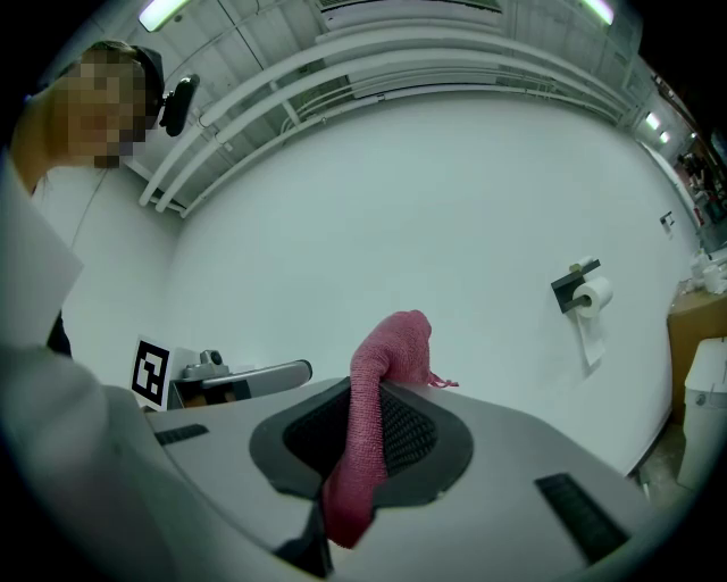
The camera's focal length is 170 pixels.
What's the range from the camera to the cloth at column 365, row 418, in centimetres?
roughly 8.4 centimetres
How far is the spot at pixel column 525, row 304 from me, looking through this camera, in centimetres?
roughly 37.6 centimetres
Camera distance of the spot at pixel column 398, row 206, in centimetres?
roughly 56.0 centimetres
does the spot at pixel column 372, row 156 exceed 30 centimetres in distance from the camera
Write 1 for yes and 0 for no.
1
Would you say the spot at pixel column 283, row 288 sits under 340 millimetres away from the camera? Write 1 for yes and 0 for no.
0
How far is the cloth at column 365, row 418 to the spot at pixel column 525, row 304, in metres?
roughly 0.536 metres
